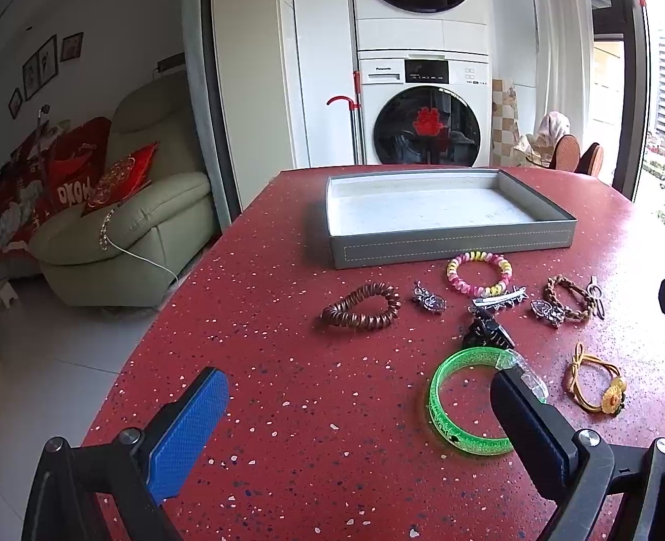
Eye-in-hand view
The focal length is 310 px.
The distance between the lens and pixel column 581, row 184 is 49.1 cm.
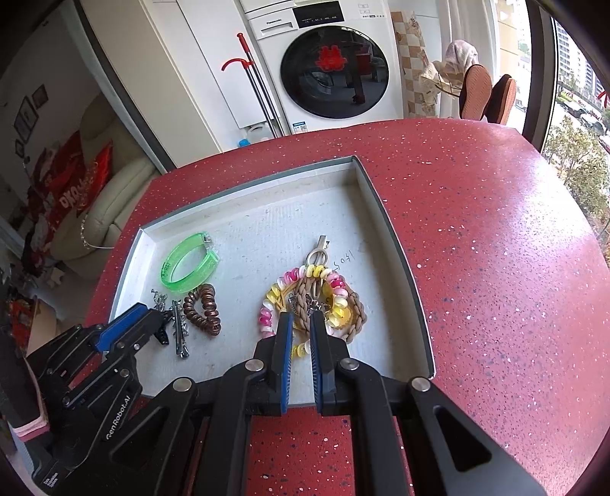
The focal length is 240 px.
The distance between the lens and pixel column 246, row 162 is 34.2 cm.
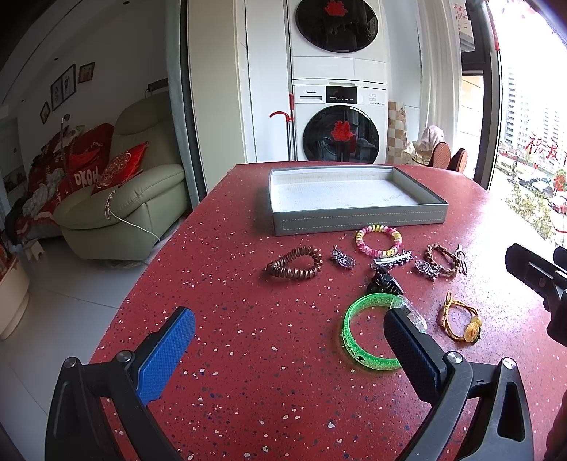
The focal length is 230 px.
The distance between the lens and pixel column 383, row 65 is 102.2 cm.
